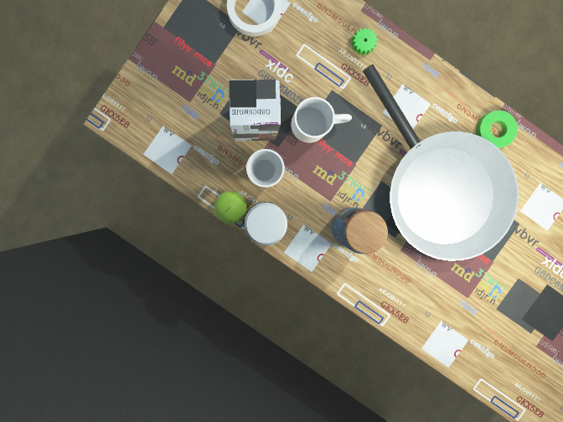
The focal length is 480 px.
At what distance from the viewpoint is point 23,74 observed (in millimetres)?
1627

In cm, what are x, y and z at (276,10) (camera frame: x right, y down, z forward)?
(-1.0, -37.3, 89.9)

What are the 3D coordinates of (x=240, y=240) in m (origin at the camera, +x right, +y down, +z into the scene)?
(-0.146, 0.104, 1.689)

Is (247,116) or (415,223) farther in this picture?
(415,223)

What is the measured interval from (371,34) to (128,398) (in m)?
0.776

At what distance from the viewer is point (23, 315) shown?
2.638ft

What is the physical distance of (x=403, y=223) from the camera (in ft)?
3.068

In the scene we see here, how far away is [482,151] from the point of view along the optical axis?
93.0 centimetres

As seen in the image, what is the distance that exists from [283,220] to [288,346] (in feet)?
3.276

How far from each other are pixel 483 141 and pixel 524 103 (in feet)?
3.191

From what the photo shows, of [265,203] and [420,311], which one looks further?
[420,311]

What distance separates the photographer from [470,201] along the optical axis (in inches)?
37.51

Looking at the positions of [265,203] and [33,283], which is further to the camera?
[33,283]

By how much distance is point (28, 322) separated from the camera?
0.793 m

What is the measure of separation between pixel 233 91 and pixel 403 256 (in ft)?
1.558

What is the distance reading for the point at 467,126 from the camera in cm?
95.1

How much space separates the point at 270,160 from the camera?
0.919m
